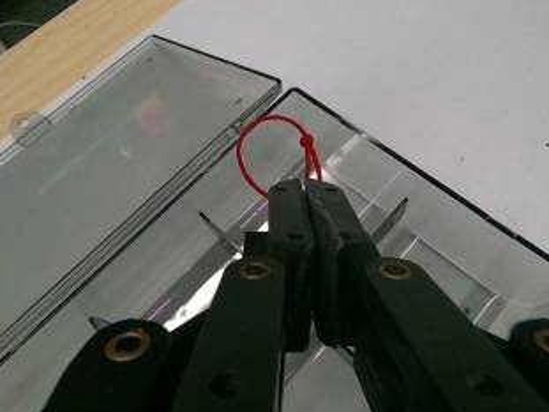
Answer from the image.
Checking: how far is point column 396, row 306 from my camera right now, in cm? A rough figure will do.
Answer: 6 centimetres
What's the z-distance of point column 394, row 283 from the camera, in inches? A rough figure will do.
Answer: 3 inches
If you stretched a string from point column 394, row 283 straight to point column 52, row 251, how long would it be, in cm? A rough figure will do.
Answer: 18 centimetres
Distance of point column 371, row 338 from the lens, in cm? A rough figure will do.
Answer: 7 centimetres
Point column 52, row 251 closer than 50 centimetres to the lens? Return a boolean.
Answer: true
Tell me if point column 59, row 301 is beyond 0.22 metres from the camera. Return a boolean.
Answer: false
